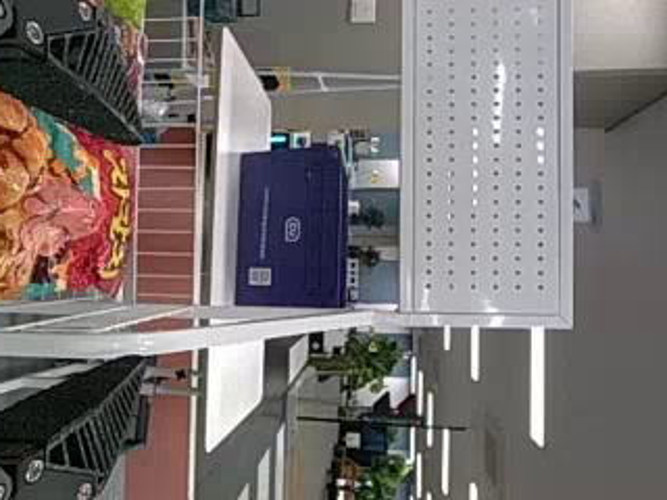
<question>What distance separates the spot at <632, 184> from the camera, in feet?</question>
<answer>8.6</answer>
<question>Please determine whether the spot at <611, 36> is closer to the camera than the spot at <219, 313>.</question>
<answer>No.</answer>
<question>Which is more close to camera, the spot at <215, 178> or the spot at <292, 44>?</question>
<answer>spot at <215, 178></answer>
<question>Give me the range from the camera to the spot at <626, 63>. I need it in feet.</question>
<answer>6.9</answer>
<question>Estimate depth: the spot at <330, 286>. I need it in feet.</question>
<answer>4.5</answer>
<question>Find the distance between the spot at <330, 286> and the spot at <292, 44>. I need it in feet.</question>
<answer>5.0</answer>
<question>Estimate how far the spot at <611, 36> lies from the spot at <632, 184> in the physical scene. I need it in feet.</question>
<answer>2.9</answer>
